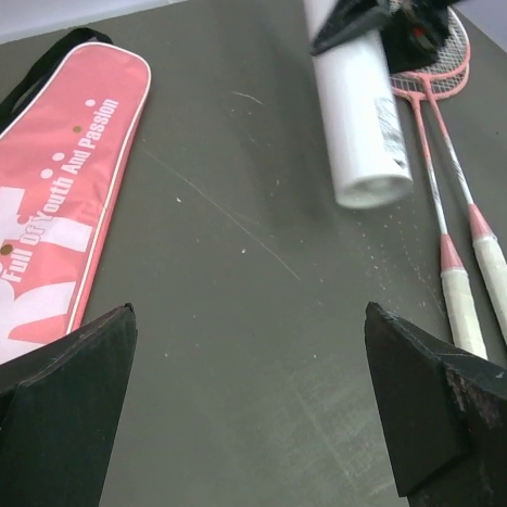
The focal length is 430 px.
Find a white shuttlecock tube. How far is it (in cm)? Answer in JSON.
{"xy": [368, 162], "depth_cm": 35.2}
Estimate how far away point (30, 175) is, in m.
0.415
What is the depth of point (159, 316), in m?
0.389
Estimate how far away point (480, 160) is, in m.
0.541
